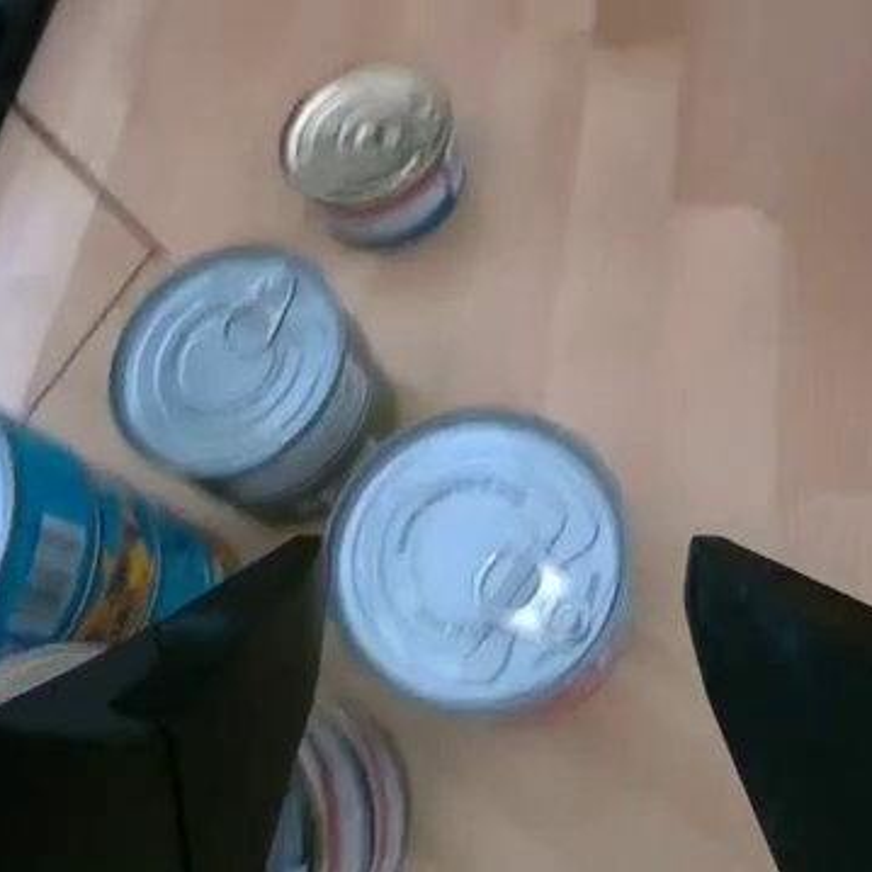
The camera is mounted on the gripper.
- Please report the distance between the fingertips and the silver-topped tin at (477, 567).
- 8.8 centimetres
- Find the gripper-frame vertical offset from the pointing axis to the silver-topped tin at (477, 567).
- 4.0 centimetres down
